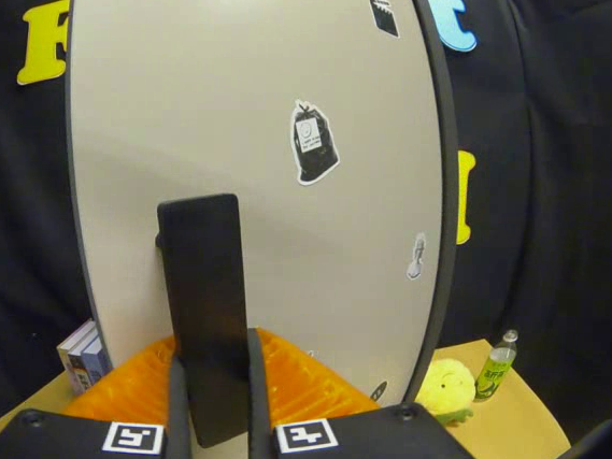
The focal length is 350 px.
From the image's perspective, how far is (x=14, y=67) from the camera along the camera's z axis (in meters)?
0.63

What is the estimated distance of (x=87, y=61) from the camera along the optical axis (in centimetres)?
10.4

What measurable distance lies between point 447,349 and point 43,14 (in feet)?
5.12

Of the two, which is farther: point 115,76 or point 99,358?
point 99,358

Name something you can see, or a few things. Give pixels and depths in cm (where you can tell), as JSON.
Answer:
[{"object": "tan table", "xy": [521, 428]}, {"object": "small box", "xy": [89, 356], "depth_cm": 47.9}, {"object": "shoe cabinet door", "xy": [225, 105]}, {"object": "green bottle", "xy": [496, 367]}, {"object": "dark bag-shaped sticker", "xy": [314, 143]}, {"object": "yellow plush toy", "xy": [447, 390], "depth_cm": 54.8}]

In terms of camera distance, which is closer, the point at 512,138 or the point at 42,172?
the point at 42,172

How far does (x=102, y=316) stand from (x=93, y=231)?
4.2 centimetres

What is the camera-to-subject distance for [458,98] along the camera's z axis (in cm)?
86.9

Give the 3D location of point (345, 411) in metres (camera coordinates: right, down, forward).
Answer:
(0.016, 0.064, 0.095)

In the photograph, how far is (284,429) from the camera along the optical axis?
7.9 cm

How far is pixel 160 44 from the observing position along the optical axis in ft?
0.41

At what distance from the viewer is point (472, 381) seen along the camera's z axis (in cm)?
56.5

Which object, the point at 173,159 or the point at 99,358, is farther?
the point at 99,358

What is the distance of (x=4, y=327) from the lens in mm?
765

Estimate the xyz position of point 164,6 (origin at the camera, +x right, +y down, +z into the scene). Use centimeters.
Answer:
(-6.0, -11.8, 12.2)

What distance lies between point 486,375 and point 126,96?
73.8cm

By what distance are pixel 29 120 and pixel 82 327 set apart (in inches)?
25.47

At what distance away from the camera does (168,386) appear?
0.10 m
